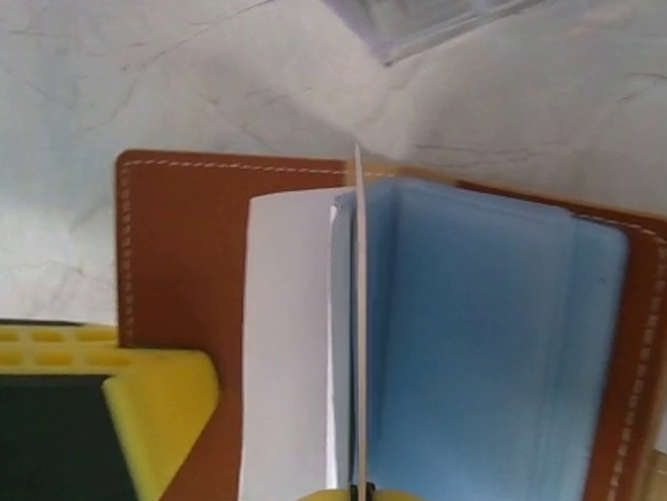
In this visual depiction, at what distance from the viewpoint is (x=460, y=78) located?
0.517 feet

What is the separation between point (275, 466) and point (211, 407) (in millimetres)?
49

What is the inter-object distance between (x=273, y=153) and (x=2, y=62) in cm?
16.7

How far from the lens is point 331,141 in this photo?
0.602 feet

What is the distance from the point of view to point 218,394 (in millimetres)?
177

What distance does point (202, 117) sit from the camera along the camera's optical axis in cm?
21.5

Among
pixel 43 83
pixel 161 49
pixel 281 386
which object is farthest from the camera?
pixel 43 83

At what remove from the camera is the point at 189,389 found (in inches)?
6.46

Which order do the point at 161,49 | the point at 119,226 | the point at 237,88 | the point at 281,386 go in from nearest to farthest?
the point at 281,386
the point at 119,226
the point at 237,88
the point at 161,49

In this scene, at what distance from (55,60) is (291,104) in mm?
128

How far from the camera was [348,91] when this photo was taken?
17.8cm

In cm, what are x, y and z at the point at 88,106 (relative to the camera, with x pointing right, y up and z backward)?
(-9.5, 5.6, -25.4)

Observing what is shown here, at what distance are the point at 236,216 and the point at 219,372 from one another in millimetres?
44

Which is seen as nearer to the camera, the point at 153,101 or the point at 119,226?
the point at 119,226

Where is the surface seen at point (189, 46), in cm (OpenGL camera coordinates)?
(-4.7, 6.7, -21.5)

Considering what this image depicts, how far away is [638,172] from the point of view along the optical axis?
0.135 metres

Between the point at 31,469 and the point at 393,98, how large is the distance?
0.403ft

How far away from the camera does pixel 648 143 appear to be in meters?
0.133

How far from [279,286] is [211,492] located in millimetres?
89

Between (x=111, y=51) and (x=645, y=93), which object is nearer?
(x=645, y=93)

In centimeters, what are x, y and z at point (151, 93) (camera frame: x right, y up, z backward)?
(-6.4, 5.5, -23.0)

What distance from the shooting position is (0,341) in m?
0.156

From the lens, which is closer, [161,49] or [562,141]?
[562,141]
